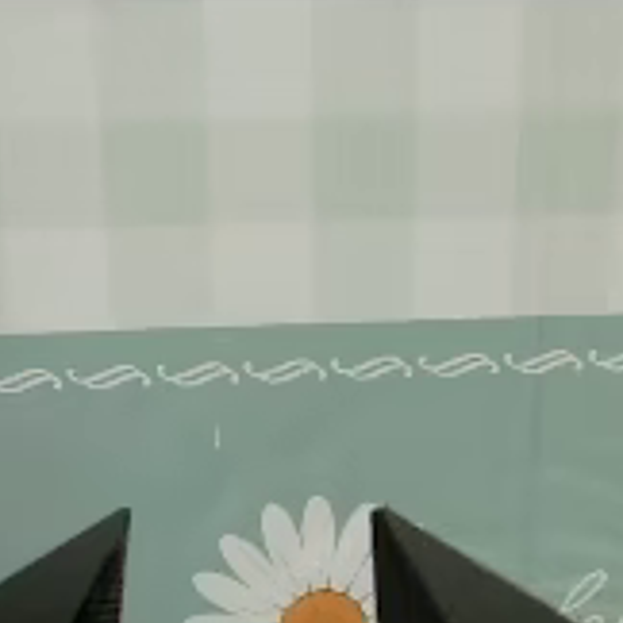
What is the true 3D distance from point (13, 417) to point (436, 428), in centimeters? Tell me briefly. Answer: 17.5 centimetres
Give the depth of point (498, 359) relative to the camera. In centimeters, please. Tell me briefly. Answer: Approximately 36.9 centimetres.
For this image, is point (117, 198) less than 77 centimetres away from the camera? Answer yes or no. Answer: Yes
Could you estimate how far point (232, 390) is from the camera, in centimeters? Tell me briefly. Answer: Depth: 35.9 centimetres.
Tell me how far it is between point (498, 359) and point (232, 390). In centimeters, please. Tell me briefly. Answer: Roughly 11.0 centimetres.
